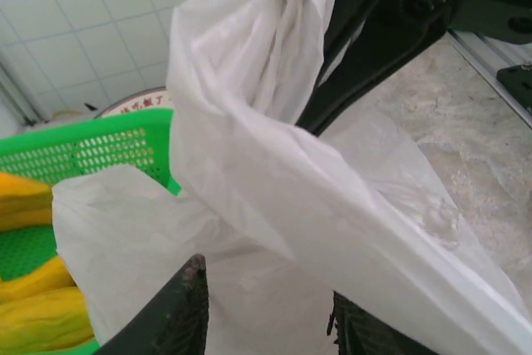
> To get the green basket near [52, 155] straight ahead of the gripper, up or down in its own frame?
Move down.
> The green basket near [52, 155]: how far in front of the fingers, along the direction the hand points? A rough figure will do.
It's 31cm.
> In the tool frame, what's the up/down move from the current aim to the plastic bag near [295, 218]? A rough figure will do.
Around 3cm up, I think.
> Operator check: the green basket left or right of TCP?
Going by the photo, left.
